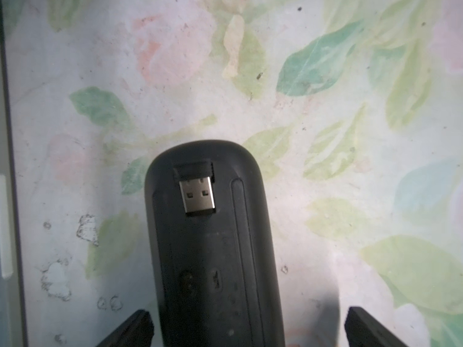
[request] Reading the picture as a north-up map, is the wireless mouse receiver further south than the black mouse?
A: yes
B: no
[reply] B
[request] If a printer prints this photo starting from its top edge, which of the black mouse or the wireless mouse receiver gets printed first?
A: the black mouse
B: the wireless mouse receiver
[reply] B
